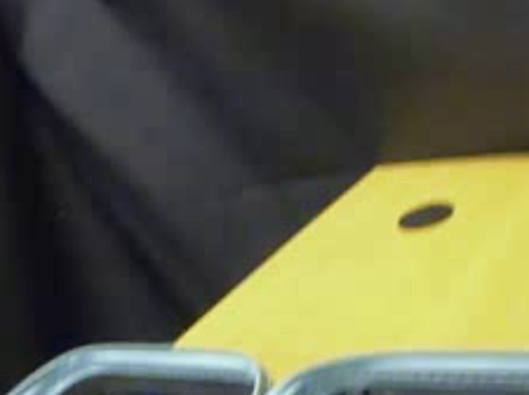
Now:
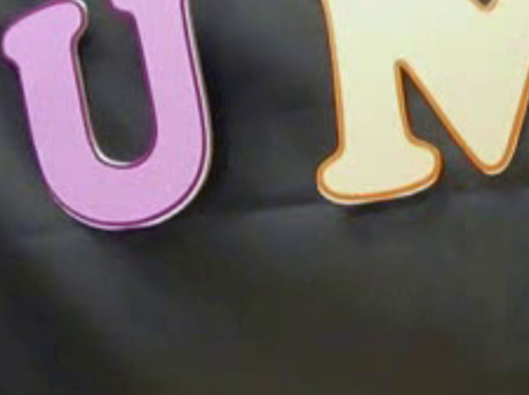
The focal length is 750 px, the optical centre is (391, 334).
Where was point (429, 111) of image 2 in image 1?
out of view
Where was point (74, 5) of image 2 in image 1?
out of view
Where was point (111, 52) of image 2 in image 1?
out of view
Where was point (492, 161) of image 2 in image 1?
out of view
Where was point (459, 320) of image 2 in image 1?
out of view
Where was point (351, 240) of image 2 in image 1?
out of view
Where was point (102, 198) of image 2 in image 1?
out of view
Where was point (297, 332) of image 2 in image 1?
out of view
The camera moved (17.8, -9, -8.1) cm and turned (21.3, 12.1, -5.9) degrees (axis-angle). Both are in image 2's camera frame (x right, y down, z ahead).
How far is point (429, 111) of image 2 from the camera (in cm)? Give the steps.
In image 1: out of view, so can't triangulate
Estimated depth ≈ 65.6 cm
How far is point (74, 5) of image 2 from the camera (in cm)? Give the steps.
In image 1: out of view, so can't triangulate
Estimated depth ≈ 71.9 cm
